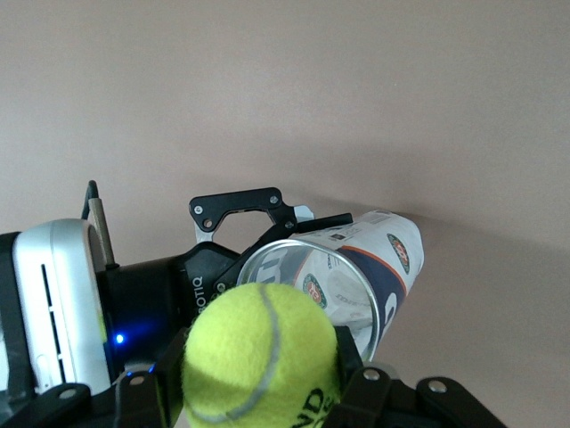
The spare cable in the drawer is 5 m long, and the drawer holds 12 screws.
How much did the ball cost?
The photo can't show what the ball cost.
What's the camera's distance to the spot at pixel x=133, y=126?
0.540 m
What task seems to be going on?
Putting a tennis ball into a container
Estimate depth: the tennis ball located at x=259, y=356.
0.114 m
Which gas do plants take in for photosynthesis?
Plants take in carbon dioxide for photosynthesis.
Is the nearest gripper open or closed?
Partly open, around a ball
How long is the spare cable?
The spare cable is 5 m long.
